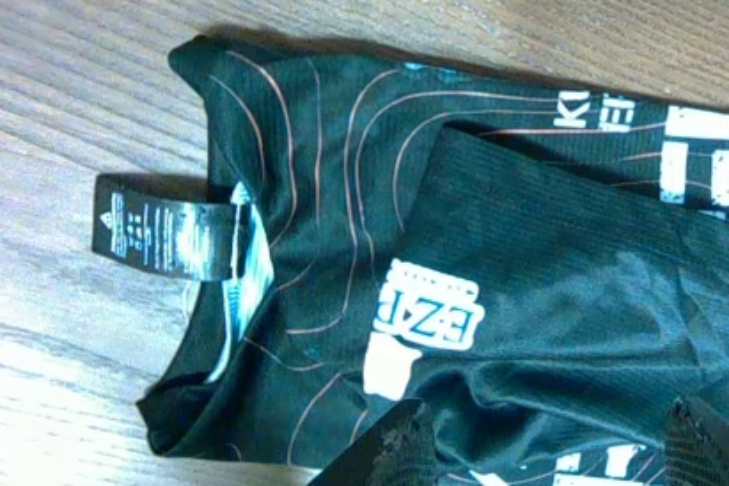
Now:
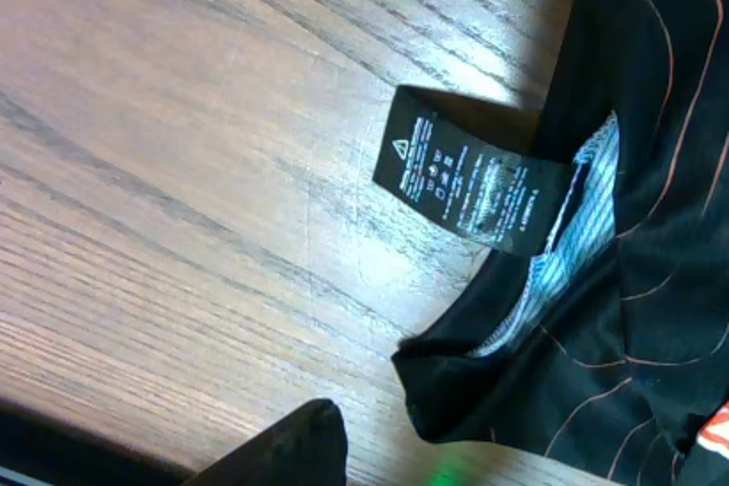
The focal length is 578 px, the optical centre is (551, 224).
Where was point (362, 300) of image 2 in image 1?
[98, 351]
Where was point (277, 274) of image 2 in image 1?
[16, 343]
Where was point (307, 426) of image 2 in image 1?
on the gripper
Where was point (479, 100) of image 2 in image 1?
[157, 169]
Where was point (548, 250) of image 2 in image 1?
[236, 275]
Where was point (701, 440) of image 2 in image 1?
[363, 390]
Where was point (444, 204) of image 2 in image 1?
[143, 253]
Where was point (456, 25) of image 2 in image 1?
[130, 118]
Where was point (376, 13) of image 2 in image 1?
[68, 118]
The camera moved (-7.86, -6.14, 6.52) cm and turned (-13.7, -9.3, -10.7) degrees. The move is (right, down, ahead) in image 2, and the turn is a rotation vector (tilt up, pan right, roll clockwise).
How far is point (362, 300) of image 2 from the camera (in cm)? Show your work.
Same point in image 1: (98, 351)
Lens distortion: small
Without the rotation = (98, 351) rotated by (13.7, 9.3, 10.7) degrees = (234, 137)
Disparity in y = 137 - 300 = -163 px
Pixels from centre = 137 - 224 = -87 px
Depth = (focal length × move down - pixels from centre × move ahead) / disparity = (578 × (-6.14) - (-87) × 6.52) / (-163) = (-3548.92 - (-567.24)) / (-163) = -2981.68 / (-163) = 18.3 cm
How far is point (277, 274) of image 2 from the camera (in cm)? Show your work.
Same point in image 1: (16, 343)
Lens distortion: too large to triangulate
Depth by eye ≈ 18.1 cm
